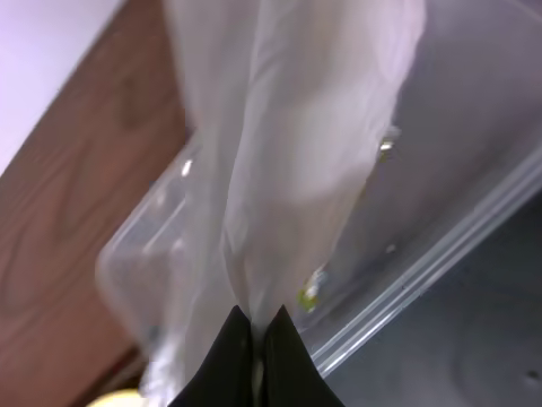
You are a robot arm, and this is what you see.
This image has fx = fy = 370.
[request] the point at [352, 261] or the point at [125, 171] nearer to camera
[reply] The point at [352, 261].
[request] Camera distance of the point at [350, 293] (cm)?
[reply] 27.0 cm.
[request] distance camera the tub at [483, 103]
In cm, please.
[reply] 25.2 cm.
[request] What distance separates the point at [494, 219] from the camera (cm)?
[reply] 24.7 cm.
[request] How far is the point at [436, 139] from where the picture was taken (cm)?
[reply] 26.0 cm.
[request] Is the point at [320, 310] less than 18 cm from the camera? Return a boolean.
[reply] False
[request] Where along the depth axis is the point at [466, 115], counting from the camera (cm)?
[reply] 25.5 cm.
